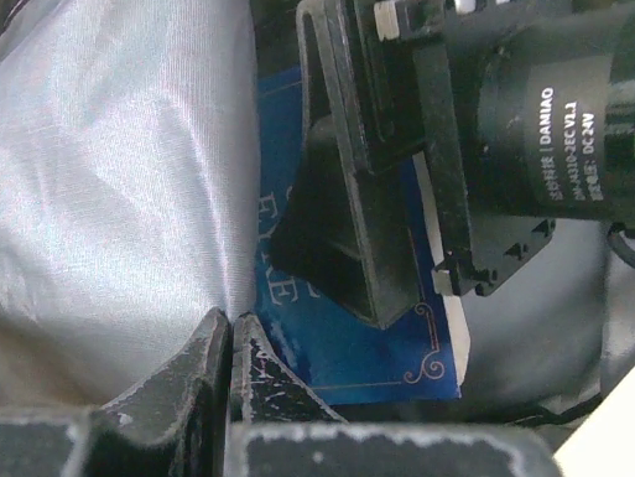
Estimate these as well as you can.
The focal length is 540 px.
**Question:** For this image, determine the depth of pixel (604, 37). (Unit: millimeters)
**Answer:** 137

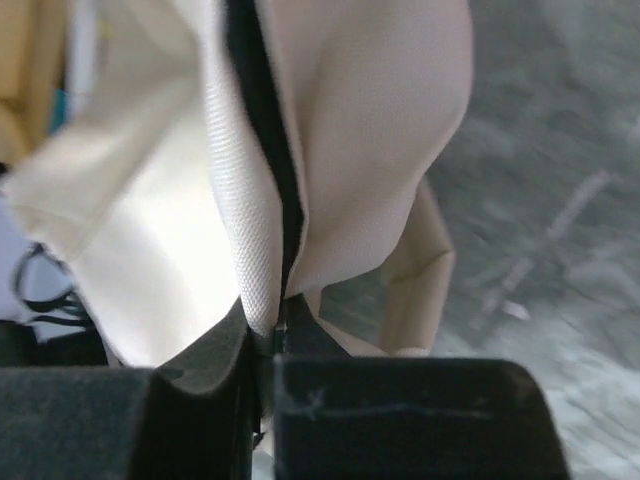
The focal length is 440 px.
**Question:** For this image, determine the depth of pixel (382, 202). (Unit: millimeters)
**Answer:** 133

